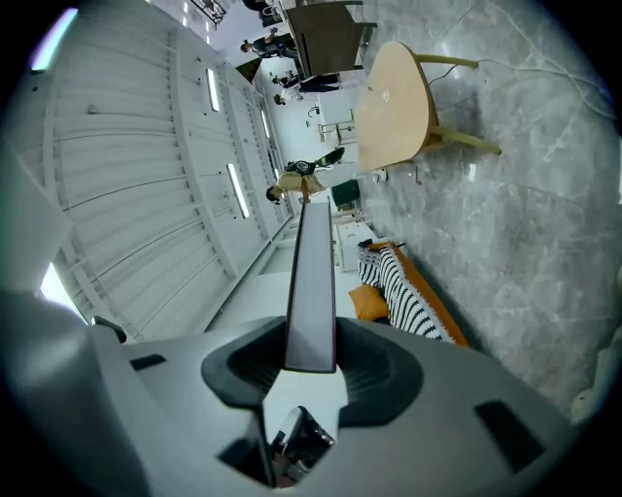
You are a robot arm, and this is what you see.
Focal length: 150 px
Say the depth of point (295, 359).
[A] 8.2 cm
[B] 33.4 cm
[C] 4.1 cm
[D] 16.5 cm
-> A
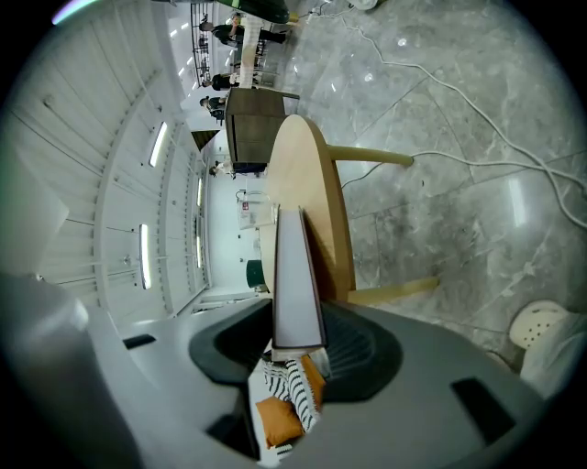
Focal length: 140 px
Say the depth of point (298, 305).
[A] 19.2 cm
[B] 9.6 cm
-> B
